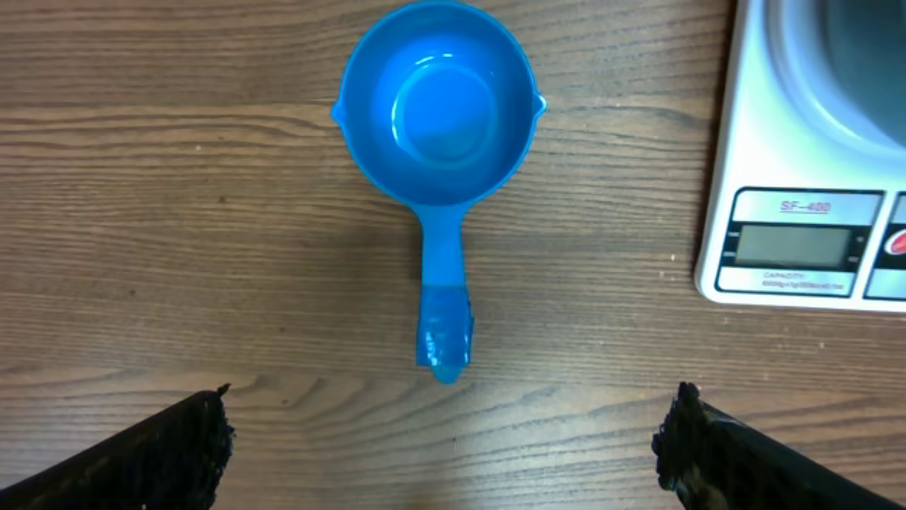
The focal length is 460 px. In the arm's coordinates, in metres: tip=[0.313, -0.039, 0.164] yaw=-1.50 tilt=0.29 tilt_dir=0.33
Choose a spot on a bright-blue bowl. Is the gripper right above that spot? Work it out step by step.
Bright-blue bowl: pixel (439, 108)
Spot straight below the gripper: (475, 265)
Offset right in the image ≈ -0.020 m
Offset up in the image ≈ 0.085 m
Image right, in the arm's axes = (cos(yaw), sin(yaw)) = (cos(-1.50), sin(-1.50)) = (0.071, -0.997)
Image up, in the arm's axes = (-sin(yaw), cos(yaw)) = (0.997, 0.071)
Move = offset right × image right + offset up × image up = -0.020 × (0.071, -0.997) + 0.085 × (0.997, 0.071) = (0.083, 0.026) m
New position = tip + move = (0.313, -0.039) + (0.083, 0.026) = (0.396, -0.013) m
Distance to move = √(0.083² + 0.026²) = 0.087 m
Lined up (within 0.02 m)? 0.087 ≥ 0.02, so no
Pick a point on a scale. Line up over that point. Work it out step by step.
Scale: pixel (803, 242)
Spot straight below the gripper: (475, 265)
Offset right in the image ≈ 0.163 m
Offset up in the image ≈ 0.020 m
Image right, in the arm's axes = (cos(yaw), sin(yaw)) = (cos(-1.50), sin(-1.50)) = (0.071, -0.997)
Image up, in the arm's axes = (-sin(yaw), cos(yaw)) = (0.997, 0.071)
Move = offset right × image right + offset up × image up = 0.163 × (0.071, -0.997) + 0.020 × (0.997, 0.071) = (0.032, -0.161) m
New position = tip + move = (0.313, -0.039) + (0.032, -0.161) = (0.345, -0.200) m
Distance to move = √(0.032² + (-0.161)²) = 0.164 m
Lined up already (within 0.02 m)? 0.164 ≥ 0.02, so no
